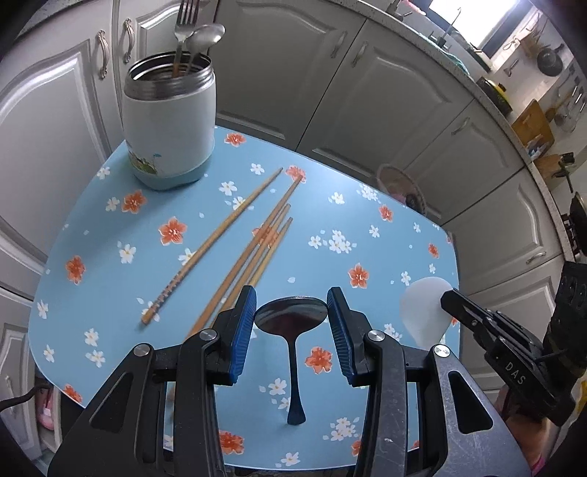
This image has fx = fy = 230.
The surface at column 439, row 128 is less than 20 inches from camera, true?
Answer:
No
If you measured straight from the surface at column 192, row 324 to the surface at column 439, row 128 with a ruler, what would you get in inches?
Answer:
About 37.1 inches
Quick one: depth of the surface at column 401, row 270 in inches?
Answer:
About 11.3 inches
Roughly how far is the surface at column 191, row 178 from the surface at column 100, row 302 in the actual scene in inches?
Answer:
About 6.5 inches
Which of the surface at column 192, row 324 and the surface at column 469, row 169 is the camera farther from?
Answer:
The surface at column 469, row 169
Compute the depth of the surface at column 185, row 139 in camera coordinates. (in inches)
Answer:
About 7.1 inches
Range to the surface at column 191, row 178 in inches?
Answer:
About 9.0 inches
